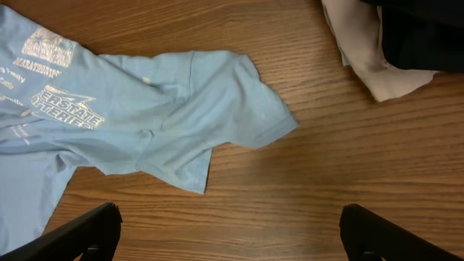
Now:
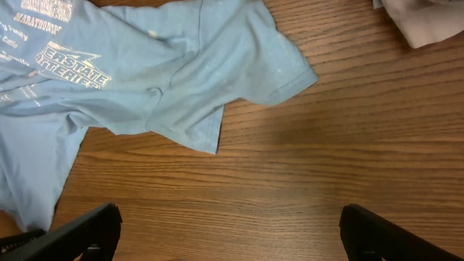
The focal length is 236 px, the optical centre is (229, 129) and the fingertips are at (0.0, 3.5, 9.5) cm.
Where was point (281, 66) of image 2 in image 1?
[265, 112]
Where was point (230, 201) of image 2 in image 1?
[218, 241]
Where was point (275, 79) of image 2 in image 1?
[260, 124]
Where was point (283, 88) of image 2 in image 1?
[267, 132]
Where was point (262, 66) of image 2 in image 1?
[247, 112]
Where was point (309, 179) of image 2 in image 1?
[293, 218]
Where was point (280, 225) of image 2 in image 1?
out of view
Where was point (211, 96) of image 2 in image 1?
[200, 138]
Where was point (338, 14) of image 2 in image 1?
[314, 69]
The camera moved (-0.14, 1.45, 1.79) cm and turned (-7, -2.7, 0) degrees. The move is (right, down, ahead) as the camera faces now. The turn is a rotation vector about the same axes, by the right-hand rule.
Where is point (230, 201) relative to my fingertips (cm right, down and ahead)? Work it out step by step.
Match in image 1: (218, 241)
Lens distortion: small
With the camera's turn undone = (218, 241) rotated by (7, 2.7, 0) degrees = (229, 207)
Disparity in y = 207 - 201 = 6 px, too small to triangulate
Depth by eye: about 30.0 cm
Right of the camera = (x - centre x) * depth / focal length = (230 - 229) * 30.0 / 236 = 0.1 cm
Down from the camera = (y - centre y) * depth / focal length = (201 - 129) * 30.0 / 236 = 9.2 cm
Offset = (right, down, depth) - fingertips = (0.1, 9.2, 30.0) - (0.0, 3.5, 9.5) = (0.1, 5.7, 20.5) cm
Is that point where the fingertips would close? no
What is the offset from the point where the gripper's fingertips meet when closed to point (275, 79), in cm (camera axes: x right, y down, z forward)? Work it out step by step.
Match in image 1: (260, 124)
Lens distortion: small
With the camera's turn undone = (260, 124) rotated by (7, 2.7, 0) degrees = (272, 95)
Disparity in y = 95 - 79 = 16 px
Pixels from centre = 95 - 129 = -34 px
Depth = (focal length * move down - pixels from centre * move ahead) / disparity = (236 * 1.45 - (-34) * 1.79) / 16 = (342.2 - (-60.86)) / 16 = 403.06 / 16 = 25.2 cm
Right of the camera = (x - centre x) * depth / focal length = (275 - 229) * 25.2 / 236 = 4.9 cm
Down from the camera = (y - centre y) * depth / focal length = (79 - 129) * 25.2 / 236 = -5.3 cm
Offset = (right, down, depth) - fingertips = (4.9, -5.3, 25.2) - (0.0, 3.5, 9.5) = (4.9, -8.8, 15.7) cm
Is that point where the fingertips would close? no
